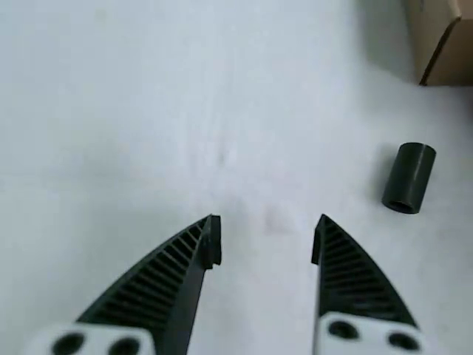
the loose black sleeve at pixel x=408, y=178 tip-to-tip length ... 3.6 centimetres.
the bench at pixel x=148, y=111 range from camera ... 22.9 centimetres.
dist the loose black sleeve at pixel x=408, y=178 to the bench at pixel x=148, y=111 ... 16.5 centimetres.
